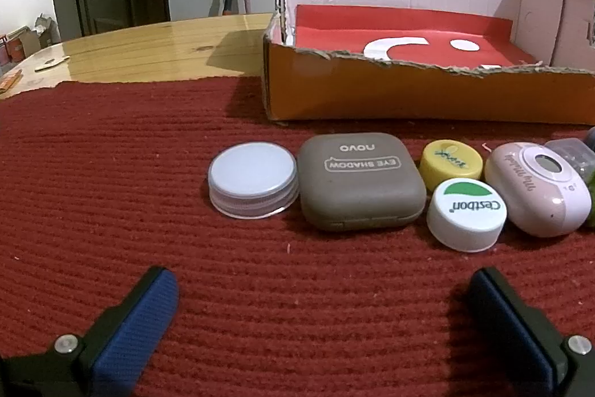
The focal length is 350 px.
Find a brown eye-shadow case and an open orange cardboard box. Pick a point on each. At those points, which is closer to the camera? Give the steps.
Brown eye-shadow case: at (359, 179), depth ≈ 13.0 cm
Open orange cardboard box: at (442, 102), depth ≈ 18.3 cm
Depths: 13.0 < 18.3
Answer: brown eye-shadow case
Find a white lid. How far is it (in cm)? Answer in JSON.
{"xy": [253, 178], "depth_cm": 13.9}
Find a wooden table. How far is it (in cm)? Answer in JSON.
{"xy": [150, 48], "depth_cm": 35.1}
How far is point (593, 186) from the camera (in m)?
0.124
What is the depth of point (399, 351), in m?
0.093
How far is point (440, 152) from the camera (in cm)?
15.4
